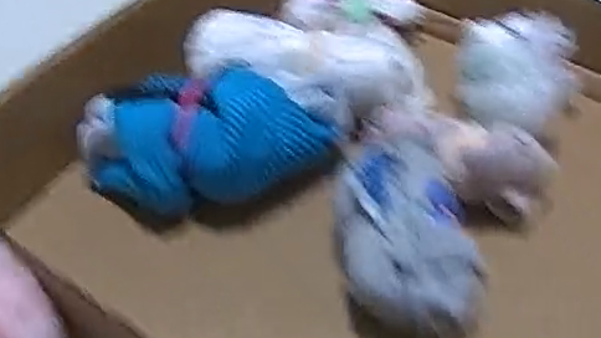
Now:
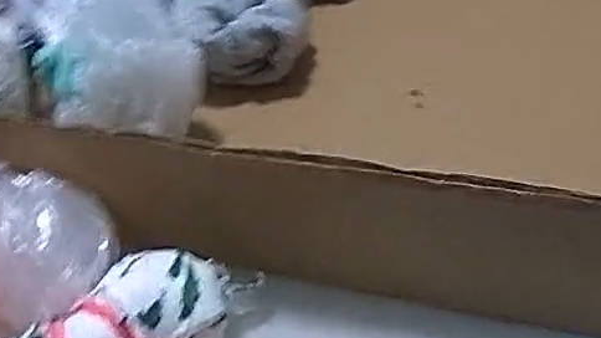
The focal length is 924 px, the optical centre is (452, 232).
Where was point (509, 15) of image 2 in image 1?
out of view
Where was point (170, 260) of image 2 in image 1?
out of view
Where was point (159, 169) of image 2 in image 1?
out of view
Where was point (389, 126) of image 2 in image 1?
out of view
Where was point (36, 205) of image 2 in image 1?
out of view
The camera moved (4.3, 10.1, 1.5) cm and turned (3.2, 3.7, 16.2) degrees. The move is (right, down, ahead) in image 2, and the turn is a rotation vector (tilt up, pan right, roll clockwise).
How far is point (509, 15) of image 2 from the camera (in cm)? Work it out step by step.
In image 1: out of view, so can't triangulate
Depth by eye ≈ 31.6 cm
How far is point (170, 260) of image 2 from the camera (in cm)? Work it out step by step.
In image 1: out of view, so can't triangulate
Depth by eye ≈ 21.5 cm
